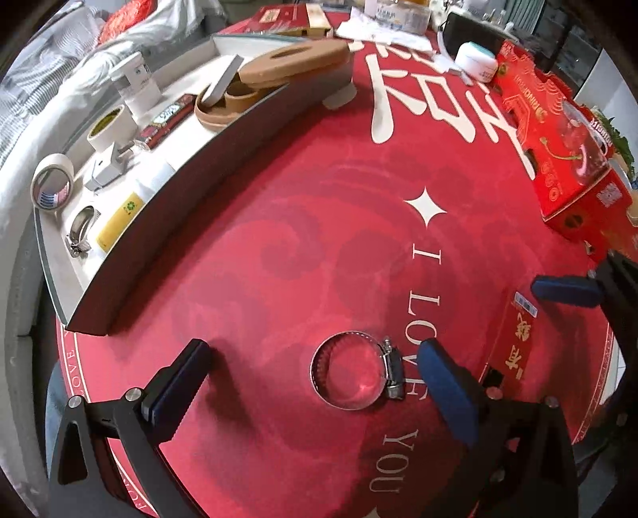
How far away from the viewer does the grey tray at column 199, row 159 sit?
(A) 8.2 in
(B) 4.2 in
(B)
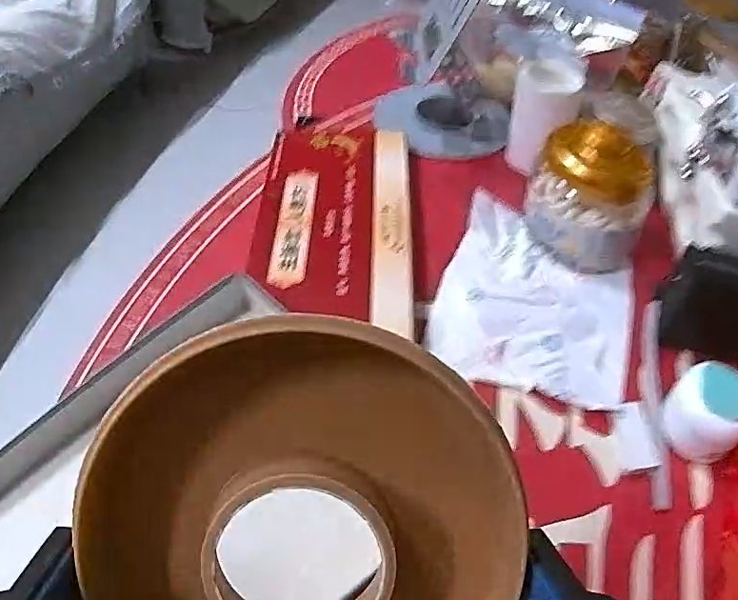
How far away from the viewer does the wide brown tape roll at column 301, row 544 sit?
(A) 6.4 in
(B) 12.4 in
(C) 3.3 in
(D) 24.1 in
(B)
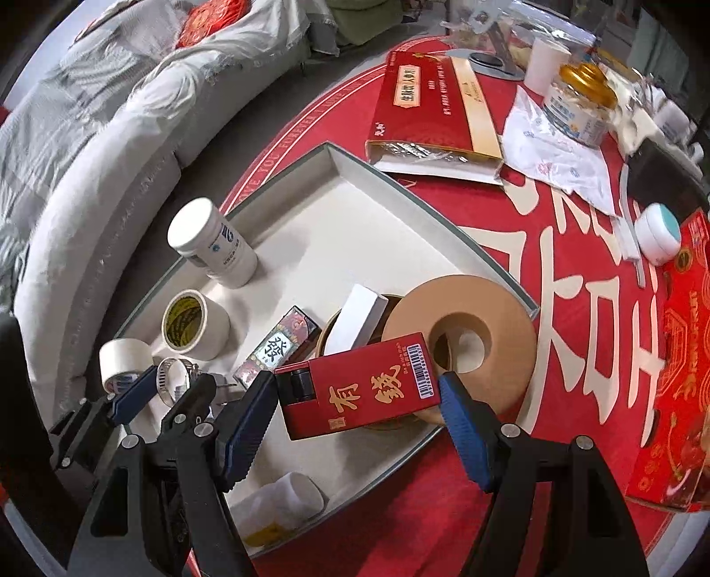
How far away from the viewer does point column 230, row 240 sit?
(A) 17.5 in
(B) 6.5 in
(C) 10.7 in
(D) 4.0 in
(B)
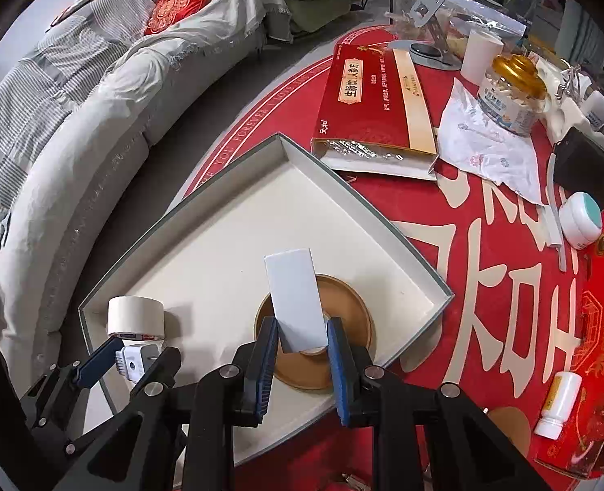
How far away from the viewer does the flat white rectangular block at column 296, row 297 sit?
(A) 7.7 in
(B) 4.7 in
(B)
